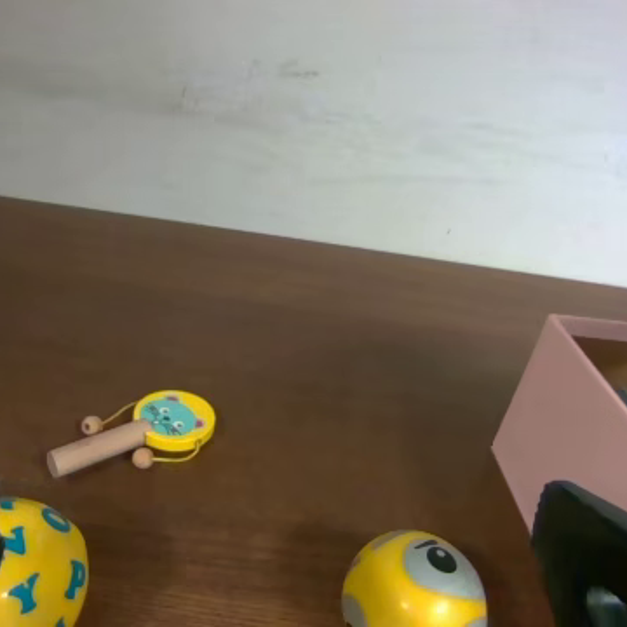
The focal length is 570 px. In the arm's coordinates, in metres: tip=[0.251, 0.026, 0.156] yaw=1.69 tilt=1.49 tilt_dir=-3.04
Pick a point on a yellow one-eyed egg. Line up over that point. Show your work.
Yellow one-eyed egg: at (411, 584)
Going straight down, the gripper lands: below the picture
Error right in the picture ≈ 0.070 m
Error up in the picture ≈ 0.068 m
Picture right, in the arm's axes = (cos(yaw), sin(yaw)) = (cos(1.69), sin(1.69)) = (-0.119, 0.993)
Picture up, in the arm's axes = (-sin(yaw), cos(yaw)) = (-0.993, -0.119)
Move = error right × picture right + error up × picture up = 0.070 × (-0.119, 0.993) + 0.068 × (-0.993, -0.119) = (-0.076, 0.061) m
New position = tip + move = (0.251, 0.026) + (-0.076, 0.061) = (0.175, 0.087) m
Distance to move = √((-0.076)² + 0.061²) = 0.097 m
Lined up before the move (within 0.02 m)? 0.097 ≥ 0.02, so no
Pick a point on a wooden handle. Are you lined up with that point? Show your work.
Wooden handle: at (93, 450)
Going straight down, the gripper lands: below the picture
Error right in the picture ≈ -0.077 m
Error up in the picture ≈ 0.162 m
Picture right, in the arm's axes = (cos(yaw), sin(yaw)) = (cos(1.69), sin(1.69)) = (-0.119, 0.993)
Picture up, in the arm's axes = (-sin(yaw), cos(yaw)) = (-0.993, -0.119)
Move = error right × picture right + error up × picture up = -0.077 × (-0.119, 0.993) + 0.162 × (-0.993, -0.119) = (-0.152, -0.096) m
New position = tip + move = (0.251, 0.026) + (-0.152, -0.096) = (0.099, -0.070) m
Distance to move = √((-0.152)² + (-0.096)²) = 0.180 m
Lined up (within 0.02 m)? 0.180 ≥ 0.02, so no
